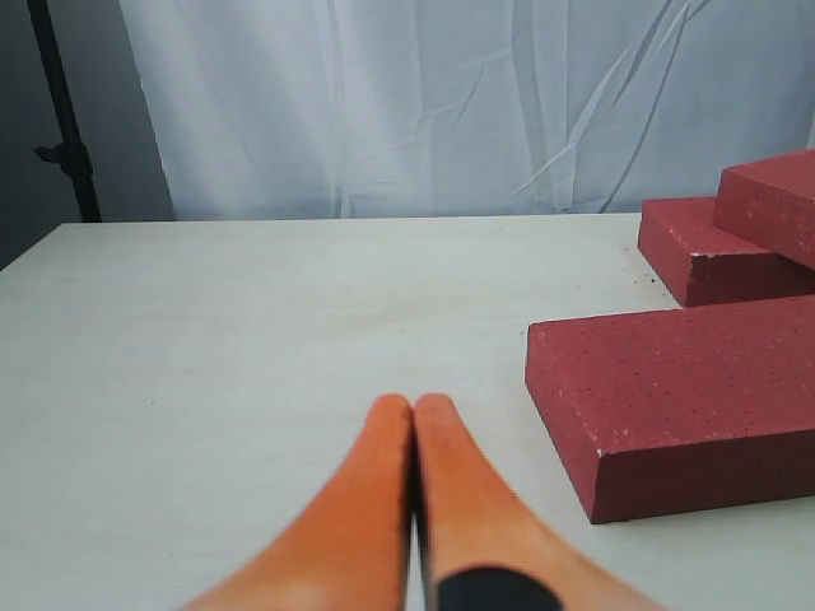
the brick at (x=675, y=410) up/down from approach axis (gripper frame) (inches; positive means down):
4
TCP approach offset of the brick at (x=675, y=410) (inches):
7
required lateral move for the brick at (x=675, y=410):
right
